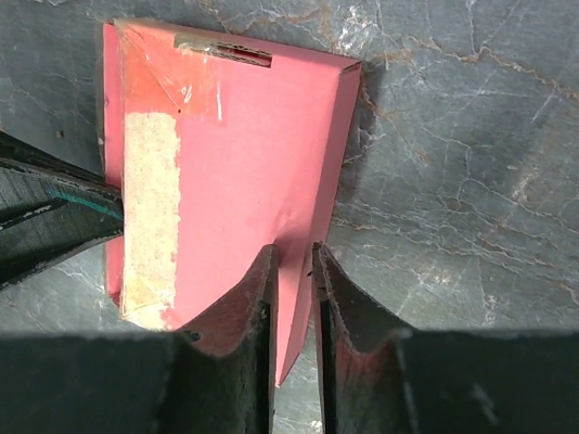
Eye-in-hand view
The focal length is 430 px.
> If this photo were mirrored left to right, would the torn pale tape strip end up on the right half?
yes
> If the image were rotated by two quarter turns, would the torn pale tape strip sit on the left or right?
right
